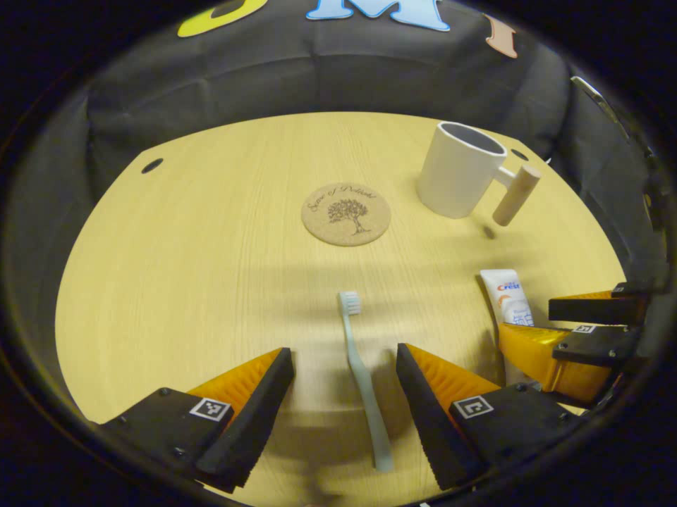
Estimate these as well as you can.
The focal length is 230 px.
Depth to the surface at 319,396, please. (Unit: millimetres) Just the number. 116
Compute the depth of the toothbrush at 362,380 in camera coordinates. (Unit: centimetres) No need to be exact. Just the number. 12
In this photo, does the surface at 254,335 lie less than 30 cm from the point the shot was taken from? Yes.
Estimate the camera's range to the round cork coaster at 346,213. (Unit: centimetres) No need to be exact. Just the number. 20
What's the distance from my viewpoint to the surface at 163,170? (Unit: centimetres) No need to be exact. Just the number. 27
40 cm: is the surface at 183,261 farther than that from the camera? No.
